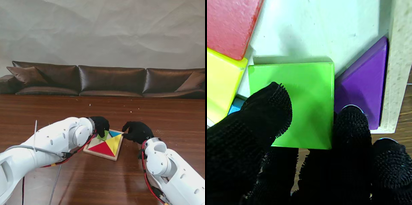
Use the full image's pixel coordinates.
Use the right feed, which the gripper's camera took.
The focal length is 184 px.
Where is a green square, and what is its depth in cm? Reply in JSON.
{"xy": [299, 97], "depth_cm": 10.8}
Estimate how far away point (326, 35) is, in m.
0.083
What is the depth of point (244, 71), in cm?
10.4
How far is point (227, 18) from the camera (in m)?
0.077
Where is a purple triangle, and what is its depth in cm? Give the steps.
Position in the image: (363, 84)
Edges: (337, 78), (385, 84)
Size in the image = sqrt((385 - 337)^2 + (84 - 78)^2) = 48 px
Physical size: about 2.5 cm
Depth = focal length * physical size / size in the image = 184 * 2.5 / 48 = 9.6 cm
